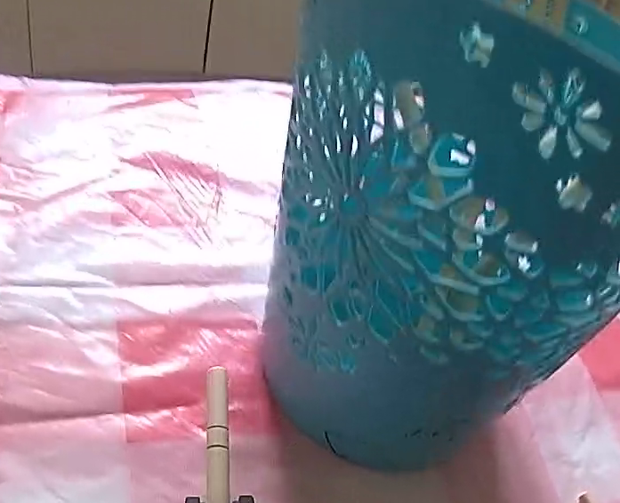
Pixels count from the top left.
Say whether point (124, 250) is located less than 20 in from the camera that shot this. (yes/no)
Yes.
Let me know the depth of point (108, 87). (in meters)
About 0.342 m.
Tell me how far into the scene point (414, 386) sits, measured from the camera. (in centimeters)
Its depth is about 14.7 cm.
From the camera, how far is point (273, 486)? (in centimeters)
About 17.1 cm from the camera.
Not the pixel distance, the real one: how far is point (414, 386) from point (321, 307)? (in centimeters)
About 3.4 cm, straight-line.
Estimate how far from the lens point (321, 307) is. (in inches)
5.9 in or so.
